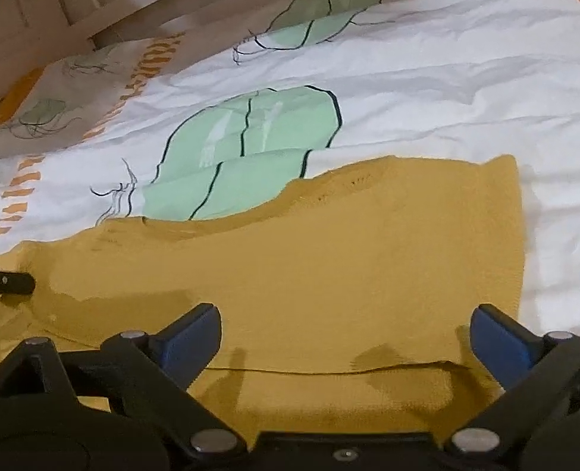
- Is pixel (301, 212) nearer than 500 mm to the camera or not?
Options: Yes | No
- Yes
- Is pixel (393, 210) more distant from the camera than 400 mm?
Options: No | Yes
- No
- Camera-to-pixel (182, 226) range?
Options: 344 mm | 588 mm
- 344 mm
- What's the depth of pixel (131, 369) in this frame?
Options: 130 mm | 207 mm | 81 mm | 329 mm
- 81 mm
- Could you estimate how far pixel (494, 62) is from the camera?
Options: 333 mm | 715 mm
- 333 mm
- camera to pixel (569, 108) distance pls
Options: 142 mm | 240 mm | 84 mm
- 240 mm
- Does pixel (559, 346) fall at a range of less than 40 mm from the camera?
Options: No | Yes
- No
